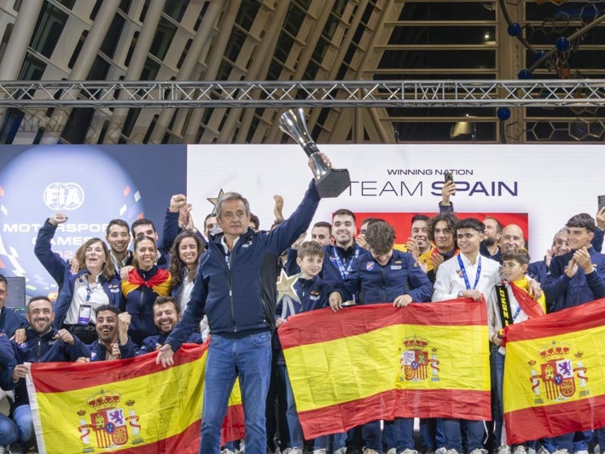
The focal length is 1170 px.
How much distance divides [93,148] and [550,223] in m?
5.06

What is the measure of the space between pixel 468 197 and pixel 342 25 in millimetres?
21777

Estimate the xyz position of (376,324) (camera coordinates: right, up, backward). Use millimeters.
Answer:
(513, -675, -8028)

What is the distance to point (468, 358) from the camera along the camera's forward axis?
26.1ft

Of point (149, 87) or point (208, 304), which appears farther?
point (149, 87)

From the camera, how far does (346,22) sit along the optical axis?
110 ft

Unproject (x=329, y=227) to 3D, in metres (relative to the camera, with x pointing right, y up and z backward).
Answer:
(0.23, 0.00, -9.60)

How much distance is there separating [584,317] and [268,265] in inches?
99.9

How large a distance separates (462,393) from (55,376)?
9.10 ft

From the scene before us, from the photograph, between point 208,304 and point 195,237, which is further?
point 195,237

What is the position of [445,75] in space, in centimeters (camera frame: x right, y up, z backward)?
(469, 495, -3815)

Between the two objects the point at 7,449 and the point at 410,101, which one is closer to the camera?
the point at 7,449

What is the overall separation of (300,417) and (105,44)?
44.1ft

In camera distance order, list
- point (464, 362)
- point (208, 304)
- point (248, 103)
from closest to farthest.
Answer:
1. point (208, 304)
2. point (464, 362)
3. point (248, 103)

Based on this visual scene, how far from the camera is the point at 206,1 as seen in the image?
22.9 meters

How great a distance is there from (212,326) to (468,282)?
2.25 metres

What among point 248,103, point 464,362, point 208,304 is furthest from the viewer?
point 248,103

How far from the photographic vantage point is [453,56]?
37970 mm

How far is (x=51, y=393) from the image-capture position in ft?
26.0

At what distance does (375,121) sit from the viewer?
3691 centimetres

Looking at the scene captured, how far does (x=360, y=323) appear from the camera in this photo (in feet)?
26.4

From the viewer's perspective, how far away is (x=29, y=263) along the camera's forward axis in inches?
498

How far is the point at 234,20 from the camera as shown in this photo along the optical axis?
25.0 m
